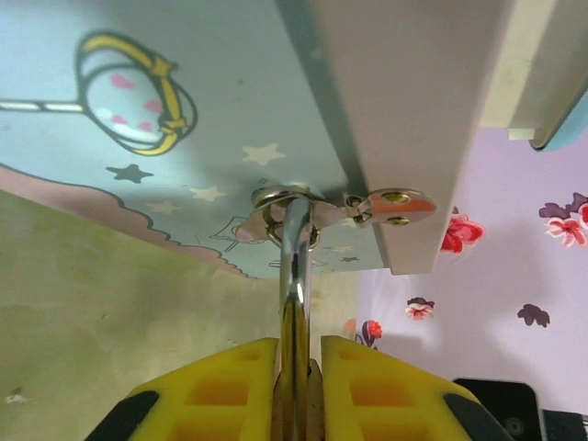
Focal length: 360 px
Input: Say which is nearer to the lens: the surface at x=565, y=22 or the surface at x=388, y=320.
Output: the surface at x=565, y=22
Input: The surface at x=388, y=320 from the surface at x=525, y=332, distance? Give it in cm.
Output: ~20.6 cm
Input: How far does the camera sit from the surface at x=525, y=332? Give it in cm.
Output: ~54.9 cm
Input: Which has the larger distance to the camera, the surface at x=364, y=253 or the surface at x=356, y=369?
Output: the surface at x=364, y=253
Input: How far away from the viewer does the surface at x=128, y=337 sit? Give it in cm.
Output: ~11.1 cm
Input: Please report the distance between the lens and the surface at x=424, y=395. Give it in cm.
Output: ~6.4 cm
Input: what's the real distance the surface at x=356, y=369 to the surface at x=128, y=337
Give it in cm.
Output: ~7.4 cm
